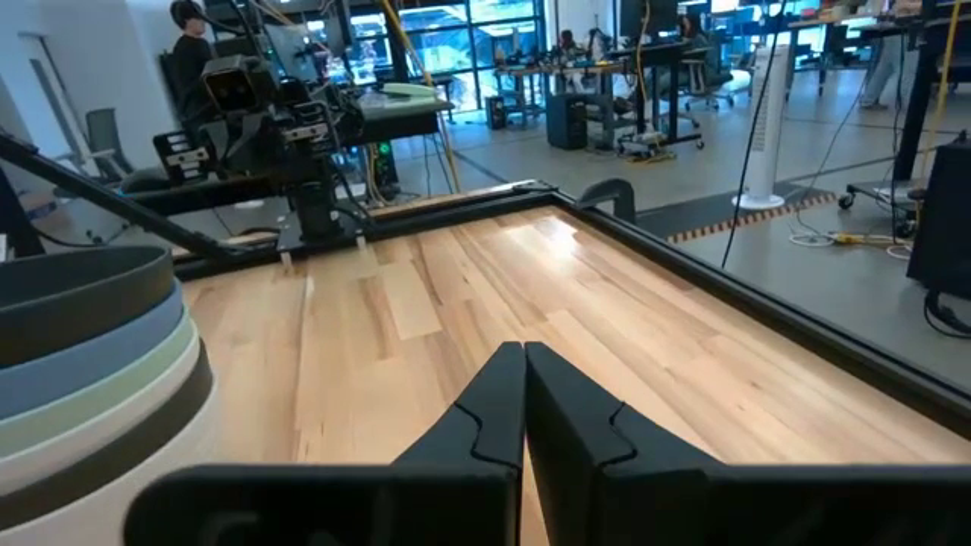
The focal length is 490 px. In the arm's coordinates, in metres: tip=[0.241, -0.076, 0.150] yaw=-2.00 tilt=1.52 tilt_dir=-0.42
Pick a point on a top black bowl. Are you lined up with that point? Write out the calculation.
Top black bowl: pixel (72, 293)
Going straight down, the gripper lands: below the picture
Error right in the picture ~ -0.189 m
Error up in the picture ~ 0.095 m
Picture right, in the arm's axes = (cos(yaw), sin(yaw)) = (cos(-2.00), sin(-2.00)) = (-0.416, -0.909)
Picture up, in the arm's axes = (-sin(yaw), cos(yaw)) = (0.909, -0.416)
Move = error right * picture right + error up * picture up = -0.189 * (-0.416, -0.909) + 0.095 * (0.909, -0.416) = (0.165, 0.132) m
New position = tip + move = (0.241, -0.076) + (0.165, 0.132) = (0.406, 0.056) m
Length of the move = sqrt(0.165**2 + 0.132**2) = 0.211 m
Lined up (within 0.02 m)? 0.211 >= 0.02, so no
